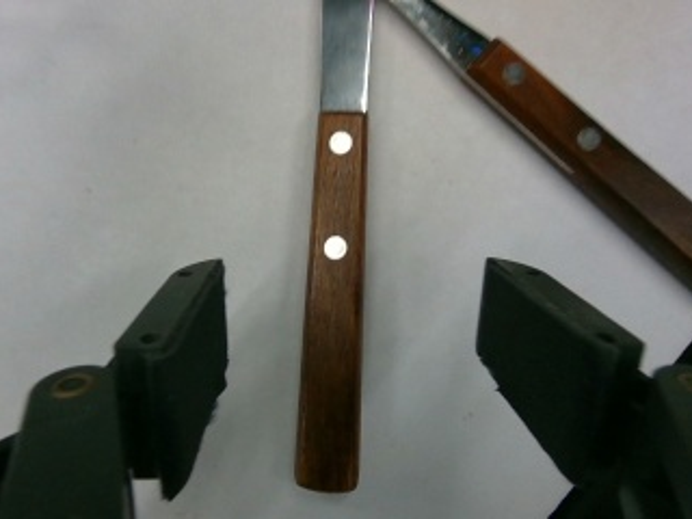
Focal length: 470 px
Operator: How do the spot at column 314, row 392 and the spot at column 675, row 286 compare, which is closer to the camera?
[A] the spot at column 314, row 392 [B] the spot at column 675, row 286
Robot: A
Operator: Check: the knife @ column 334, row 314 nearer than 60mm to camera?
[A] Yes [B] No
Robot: B
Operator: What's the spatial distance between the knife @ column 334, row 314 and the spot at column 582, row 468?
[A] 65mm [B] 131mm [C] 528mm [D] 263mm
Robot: A
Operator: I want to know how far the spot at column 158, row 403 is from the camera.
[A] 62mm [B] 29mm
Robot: A
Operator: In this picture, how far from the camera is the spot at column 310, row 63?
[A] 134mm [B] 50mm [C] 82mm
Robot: A
